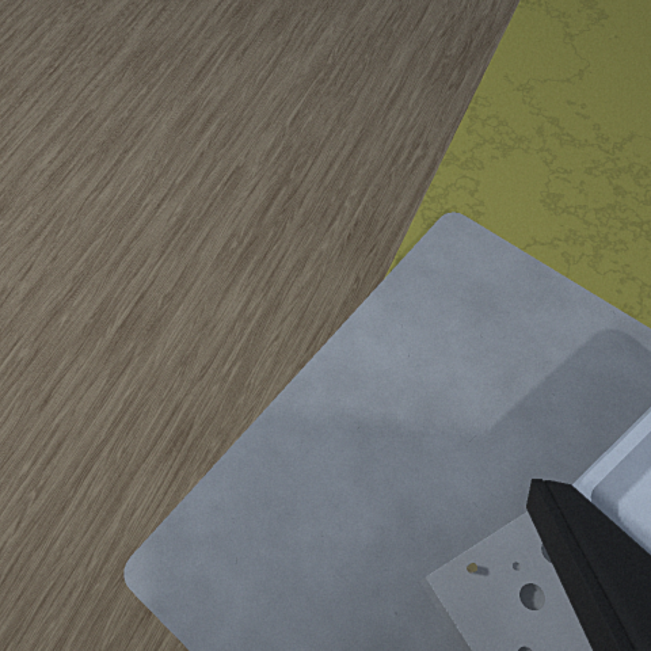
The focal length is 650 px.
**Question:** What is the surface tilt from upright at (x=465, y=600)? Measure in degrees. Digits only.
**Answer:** 90

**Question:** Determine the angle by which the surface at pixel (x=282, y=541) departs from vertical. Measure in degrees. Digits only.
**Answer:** 90

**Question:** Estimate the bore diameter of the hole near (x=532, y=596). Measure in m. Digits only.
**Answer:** 0.016

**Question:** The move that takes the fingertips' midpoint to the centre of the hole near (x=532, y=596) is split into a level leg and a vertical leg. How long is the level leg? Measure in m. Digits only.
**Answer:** 0.153

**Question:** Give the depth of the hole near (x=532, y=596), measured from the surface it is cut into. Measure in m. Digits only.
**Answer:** 0.009

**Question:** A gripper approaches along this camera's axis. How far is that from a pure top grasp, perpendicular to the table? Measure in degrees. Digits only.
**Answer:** 27

